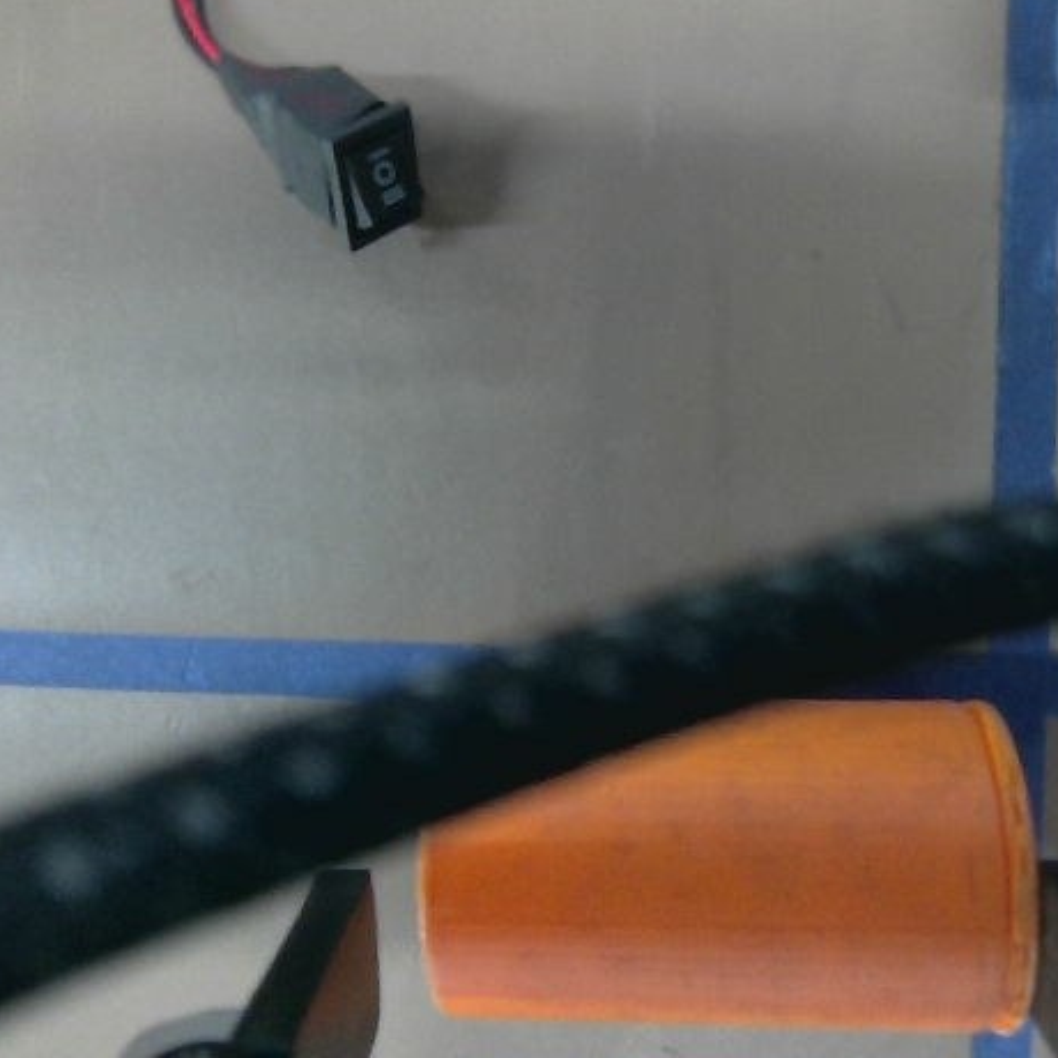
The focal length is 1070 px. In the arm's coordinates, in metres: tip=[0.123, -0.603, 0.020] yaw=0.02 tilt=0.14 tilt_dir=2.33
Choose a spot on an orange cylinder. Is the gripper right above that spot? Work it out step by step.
Orange cylinder: at (723, 865)
Going straight down, the gripper lands at: (694, 892)
Error right in the picture ≈ 0.004 m
Error up in the picture ≈ 0.010 m
Picture right, in the arm's axes = (cos(yaw), sin(yaw)) = (cos(0.02), sin(0.02)) = (1.000, 0.020)
Picture up, in the arm's axes = (-sin(yaw), cos(yaw)) = (-0.020, 1.000)
Move = error right · picture right + error up · picture up = 0.004 · (1.000, 0.020) + 0.010 · (-0.020, 1.000) = (0.004, 0.010) m
New position = tip + move = (0.123, -0.603) + (0.004, 0.010) = (0.127, -0.593) m
Distance to move = √(0.004² + 0.010²) = 0.011 m
Lined up (within 0.02 m)? 0.011 < 0.02, so yes
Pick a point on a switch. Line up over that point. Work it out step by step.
Switch: at (364, 171)
Going straight down, the gripper lands at: (694, 892)
Error right in the picture ≈ -0.048 m
Error up in the picture ≈ 0.110 m
Picture right, in the arm's axes = (cos(yaw), sin(yaw)) = (cos(0.02), sin(0.02)) = (1.000, 0.020)
Picture up, in the arm's axes = (-sin(yaw), cos(yaw)) = (-0.020, 1.000)
Move = error right · picture right + error up · picture up = -0.048 · (1.000, 0.020) + 0.110 · (-0.020, 1.000) = (-0.050, 0.109) m
New position = tip + move = (0.123, -0.603) + (-0.050, 0.109) = (0.073, -0.494) m
Distance to move = √((-0.050)² + 0.109²) = 0.120 m
Already lined up (within 0.02 m)? 0.120 ≥ 0.02, so no
